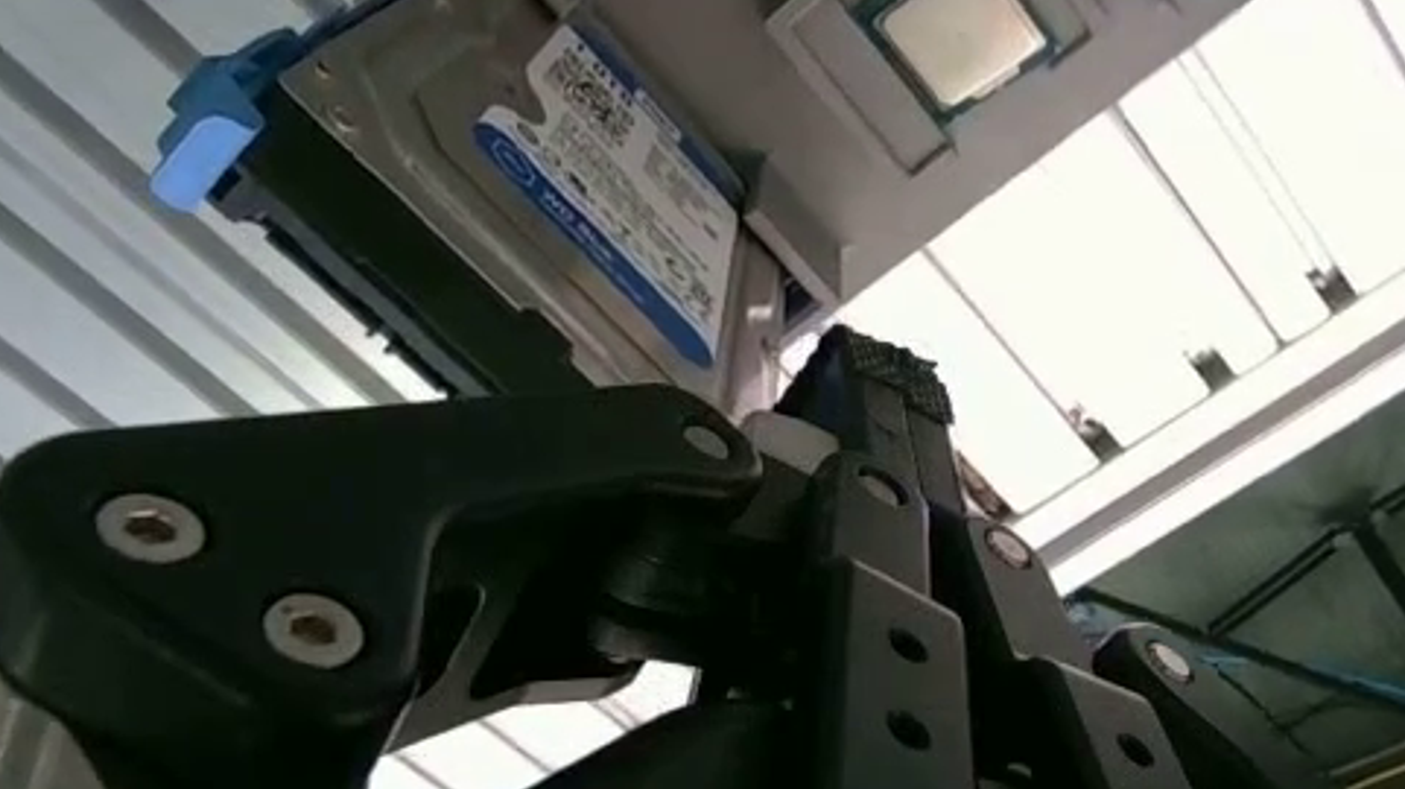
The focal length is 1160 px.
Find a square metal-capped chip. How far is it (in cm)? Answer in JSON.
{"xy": [959, 33], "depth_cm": 28.1}
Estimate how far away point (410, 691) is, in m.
0.07
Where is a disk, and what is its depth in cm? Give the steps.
Position in the image: (568, 185)
Opposite edges: (371, 14), (733, 318)
Size in pixels = √((733 - 371)² + (318 - 14)²) = 473 px
Actual size ≈ 8.8 cm
Distance from the camera = focal length × actual size / size in pixels = 1160 × 8.8 / 473 = 21.6 cm
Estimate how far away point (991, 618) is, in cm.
11.4
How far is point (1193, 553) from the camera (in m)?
1.40
